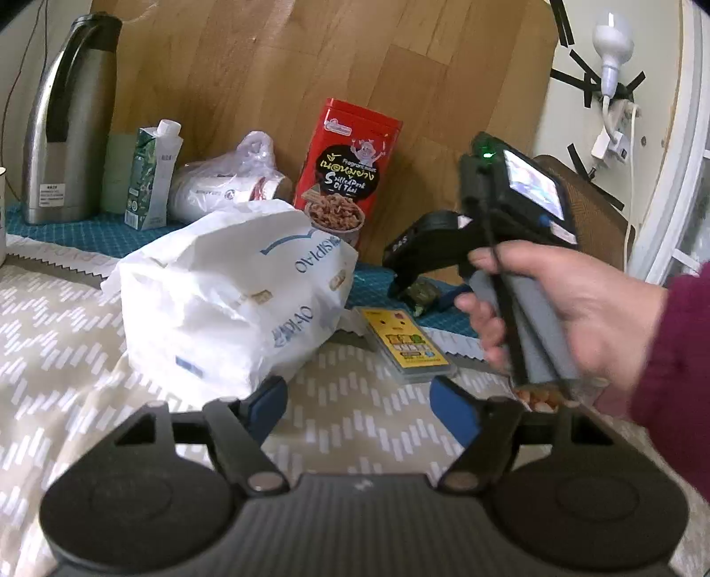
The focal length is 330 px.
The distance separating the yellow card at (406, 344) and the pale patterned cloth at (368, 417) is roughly 8.4 cm.
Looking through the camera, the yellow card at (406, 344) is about 25.2 cm away.
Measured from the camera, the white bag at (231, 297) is 12.5 cm away.
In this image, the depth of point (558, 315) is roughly 17.4 cm.
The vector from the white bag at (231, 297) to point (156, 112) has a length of 42.5 cm.
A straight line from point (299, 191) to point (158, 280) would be 25.0 cm long.
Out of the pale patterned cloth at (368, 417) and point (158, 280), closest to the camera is point (158, 280).
